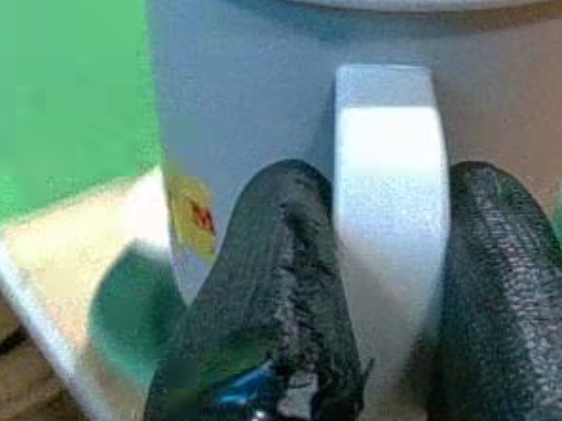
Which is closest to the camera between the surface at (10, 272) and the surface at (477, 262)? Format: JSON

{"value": "surface at (477, 262)"}

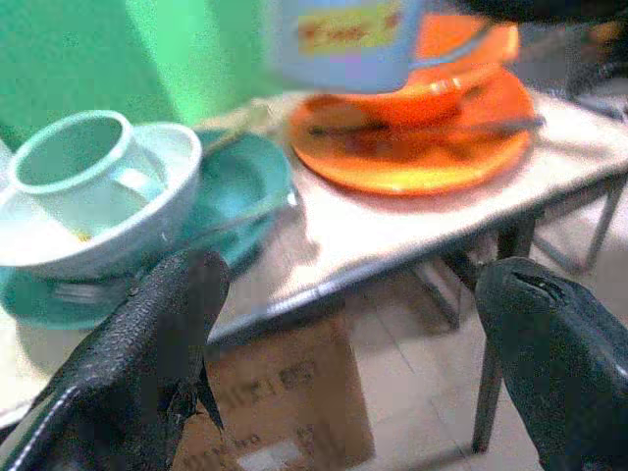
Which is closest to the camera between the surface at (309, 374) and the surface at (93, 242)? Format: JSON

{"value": "surface at (93, 242)"}

